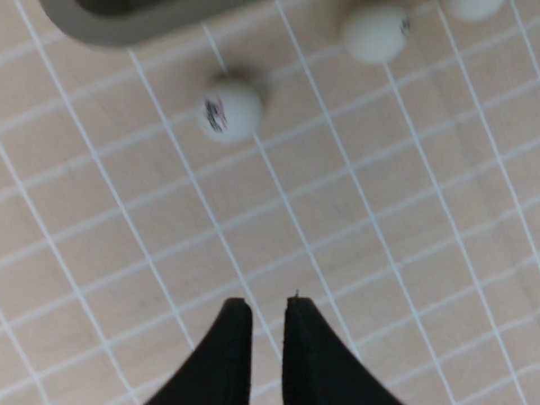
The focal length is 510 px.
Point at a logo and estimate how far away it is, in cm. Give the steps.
Pixel: (215, 108)
Endpoints: (211, 100), (220, 132)
Apparent span = sqrt((220 - 211)**2 + (132 - 100)**2) = 33 px
Real span ~ 1.8 cm
Depth = focal length * real span / apparent span = 510 * 1.8 / 33 = 27.8 cm
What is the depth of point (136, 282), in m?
0.328
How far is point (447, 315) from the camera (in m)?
0.358
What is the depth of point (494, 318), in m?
0.363
